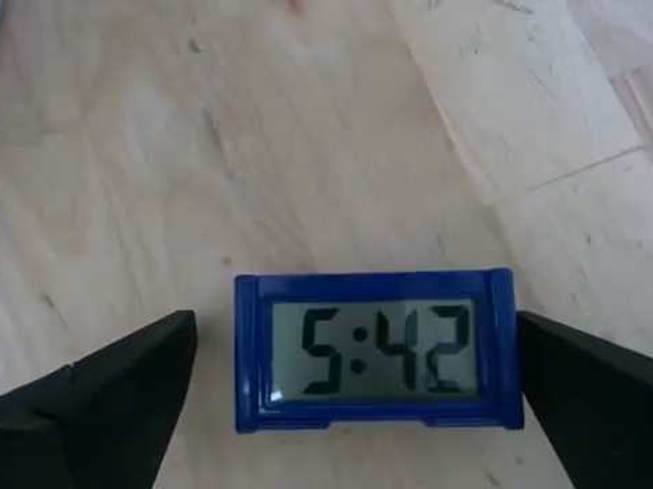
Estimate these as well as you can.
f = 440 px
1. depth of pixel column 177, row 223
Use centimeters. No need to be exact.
approximately 12 cm
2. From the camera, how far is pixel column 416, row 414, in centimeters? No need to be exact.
approximately 9 cm
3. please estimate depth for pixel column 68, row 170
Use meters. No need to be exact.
approximately 0.12 m
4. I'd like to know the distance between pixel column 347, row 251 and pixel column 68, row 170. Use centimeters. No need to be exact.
approximately 8 cm
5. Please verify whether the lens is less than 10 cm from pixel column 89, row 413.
yep
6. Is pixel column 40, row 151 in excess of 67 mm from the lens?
yep
